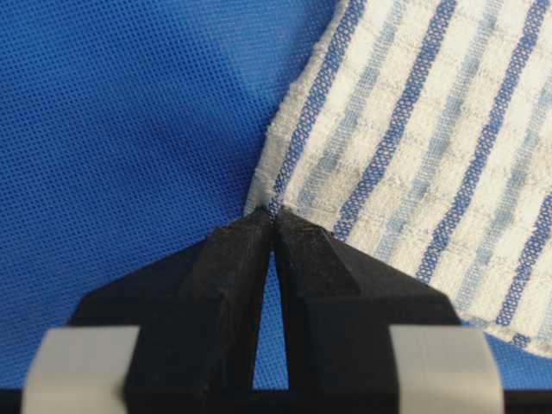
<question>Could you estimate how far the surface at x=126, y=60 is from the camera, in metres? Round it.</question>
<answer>0.15 metres</answer>
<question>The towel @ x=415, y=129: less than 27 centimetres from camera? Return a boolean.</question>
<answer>True</answer>
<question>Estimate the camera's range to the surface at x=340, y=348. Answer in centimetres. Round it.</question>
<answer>6 centimetres</answer>
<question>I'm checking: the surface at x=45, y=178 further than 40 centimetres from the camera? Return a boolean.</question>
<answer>False</answer>
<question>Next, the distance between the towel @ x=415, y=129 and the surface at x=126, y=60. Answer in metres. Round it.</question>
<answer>0.08 metres</answer>
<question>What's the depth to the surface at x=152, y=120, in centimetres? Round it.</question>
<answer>15 centimetres</answer>
